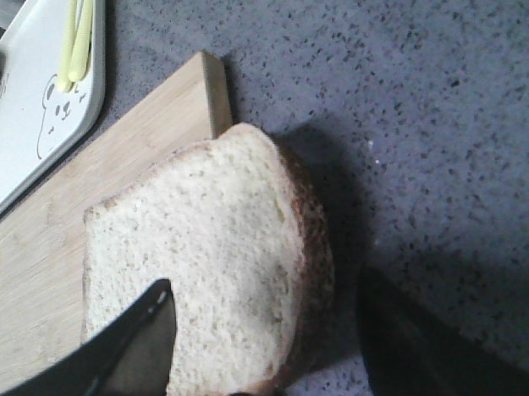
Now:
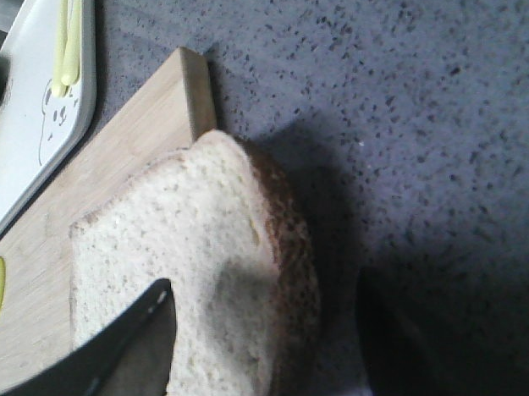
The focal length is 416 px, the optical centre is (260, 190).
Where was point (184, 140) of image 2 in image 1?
[203, 134]
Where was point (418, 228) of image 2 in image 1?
[420, 214]
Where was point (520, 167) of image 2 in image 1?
[508, 162]
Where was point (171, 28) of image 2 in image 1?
[187, 34]
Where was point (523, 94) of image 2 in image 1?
[511, 104]
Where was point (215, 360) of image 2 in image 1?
[239, 323]
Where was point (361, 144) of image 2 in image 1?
[371, 142]
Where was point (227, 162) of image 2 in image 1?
[254, 151]
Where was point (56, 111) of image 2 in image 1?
[59, 105]
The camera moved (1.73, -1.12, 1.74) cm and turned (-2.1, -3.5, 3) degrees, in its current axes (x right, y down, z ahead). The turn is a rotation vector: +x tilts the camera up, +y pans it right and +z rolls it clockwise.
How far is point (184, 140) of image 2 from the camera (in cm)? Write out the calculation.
Match in image 1: (203, 134)
Lens distortion: small
Without the rotation = (203, 134) rotated by (2.1, 3.5, -3) degrees = (225, 121)
Disparity in x = 225 − 184 = 41 px
Pixels from centre = 225 − 260 = -35 px
Depth = (focal length × move right − pixels from centre × move ahead) ÷ disparity = (416 × 1.73 − (-35) × 1.74) ÷ 41 = (719.68 − (-60.9)) ÷ 41 = 780.58 ÷ 41 = 19.0 cm
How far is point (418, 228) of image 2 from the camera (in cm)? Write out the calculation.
Match in image 1: (420, 214)
Lens distortion: small
Without the rotation = (420, 214) rotated by (2.1, 3.5, -3) degrees = (450, 190)
Disparity in y = 190 − 228 = -38 px
Pixels from centre = 190 − 190 = 0 px
Depth = (focal length × move down − pixels from centre × move ahead) ÷ disparity = (416 × (-1.12) − 0 × 1.74) ÷ (-38) = (-465.92 − 0) ÷ (-38) = -465.92 ÷ (-38) = 12.3 cm
